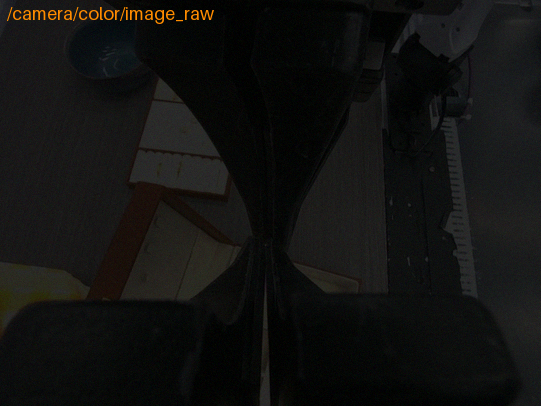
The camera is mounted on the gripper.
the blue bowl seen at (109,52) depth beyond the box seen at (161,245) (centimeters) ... 25.7
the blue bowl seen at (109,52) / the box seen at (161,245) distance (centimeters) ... 43.6
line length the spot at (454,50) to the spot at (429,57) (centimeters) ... 3.2
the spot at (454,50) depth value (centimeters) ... 41.9
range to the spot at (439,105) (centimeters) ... 57.4
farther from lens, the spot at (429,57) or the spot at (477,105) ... spot at (477,105)
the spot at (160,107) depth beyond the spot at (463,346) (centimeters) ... 50.8
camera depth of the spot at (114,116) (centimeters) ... 55.7
